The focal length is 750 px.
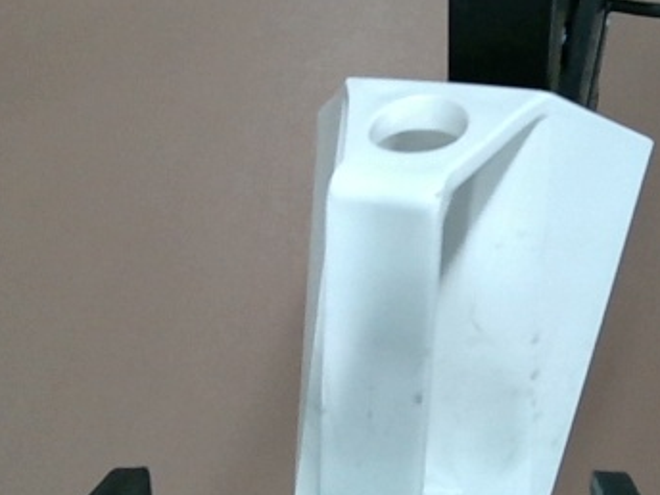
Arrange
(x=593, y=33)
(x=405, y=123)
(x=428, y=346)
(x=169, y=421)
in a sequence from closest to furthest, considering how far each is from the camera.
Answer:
(x=428, y=346)
(x=405, y=123)
(x=593, y=33)
(x=169, y=421)

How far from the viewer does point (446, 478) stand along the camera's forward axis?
0.596 feet

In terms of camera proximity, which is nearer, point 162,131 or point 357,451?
point 357,451

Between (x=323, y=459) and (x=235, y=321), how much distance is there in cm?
42.5

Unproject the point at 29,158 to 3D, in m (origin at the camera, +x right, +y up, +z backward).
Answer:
(-0.231, 0.070, -0.605)

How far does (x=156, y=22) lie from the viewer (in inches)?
24.91

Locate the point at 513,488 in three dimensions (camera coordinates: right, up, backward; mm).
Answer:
(46, -60, -183)

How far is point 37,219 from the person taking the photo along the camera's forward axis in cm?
59.5

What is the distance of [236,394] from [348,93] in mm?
420

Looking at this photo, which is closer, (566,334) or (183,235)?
(566,334)

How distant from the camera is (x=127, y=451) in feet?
1.841

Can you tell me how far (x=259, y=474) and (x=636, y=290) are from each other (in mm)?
334

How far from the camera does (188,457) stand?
561 mm

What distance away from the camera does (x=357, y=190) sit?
0.151 m

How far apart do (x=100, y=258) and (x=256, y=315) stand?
4.96 inches

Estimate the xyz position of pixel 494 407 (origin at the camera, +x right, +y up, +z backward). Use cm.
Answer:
(4.0, -3.9, -18.0)

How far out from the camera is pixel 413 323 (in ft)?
0.501

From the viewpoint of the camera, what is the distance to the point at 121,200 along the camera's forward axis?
1.969 ft

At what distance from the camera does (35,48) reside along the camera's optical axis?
62.4 cm

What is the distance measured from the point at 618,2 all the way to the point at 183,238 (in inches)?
15.45

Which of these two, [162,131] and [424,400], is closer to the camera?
[424,400]

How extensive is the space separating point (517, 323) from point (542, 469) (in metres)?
0.040

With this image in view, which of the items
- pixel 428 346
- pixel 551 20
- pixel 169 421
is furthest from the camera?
pixel 169 421
